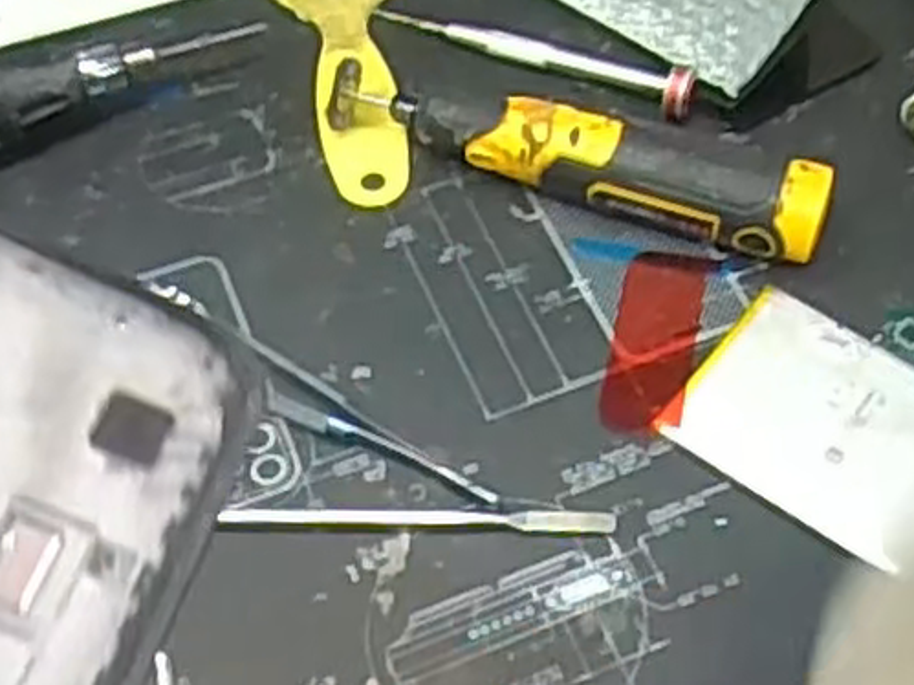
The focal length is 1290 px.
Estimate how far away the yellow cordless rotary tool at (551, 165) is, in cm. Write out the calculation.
Edge pixels: (326, 104), (826, 220)
Real size across the line of sight ≈ 16.5 cm
Size in the image = sqrt((826 - 326)^2 + (220 - 104)^2) = 513 px
Distance from the camera = focal length * real size / size in the image = 1290 * 16.5 / 513 = 41.5 cm
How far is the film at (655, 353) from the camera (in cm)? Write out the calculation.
Edge pixels: (674, 254), (636, 432)
Real size across the line of sight ≈ 5.5 cm
Size in the image = sqrt((674 - 636)^2 + (432 - 254)^2) = 182 px
Distance from the camera = focal length * real size / size in the image = 1290 * 5.5 / 182 = 39.0 cm
